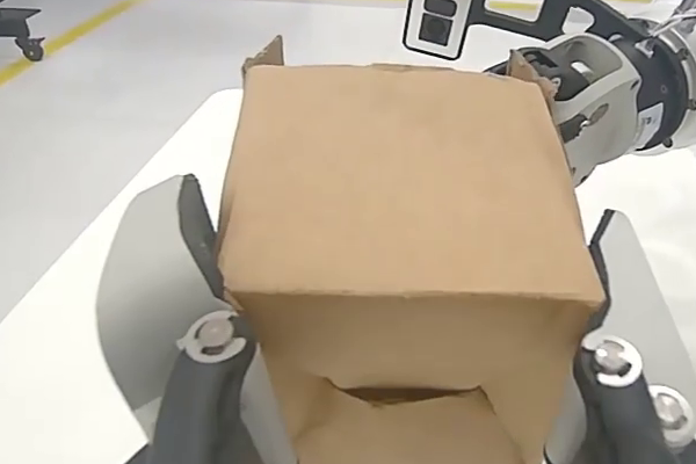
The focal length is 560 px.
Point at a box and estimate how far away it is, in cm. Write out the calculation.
Position in the image: (408, 265)
Endpoints: (222, 272), (595, 272)
Size in the image = 595 - 222 = 373 px
True size ≈ 6.4 cm
Depth = focal length · true size / size in the image = 560 · 6.4 / 373 = 9.6 cm
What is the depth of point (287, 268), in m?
0.09
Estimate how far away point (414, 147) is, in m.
0.12
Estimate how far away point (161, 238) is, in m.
0.09
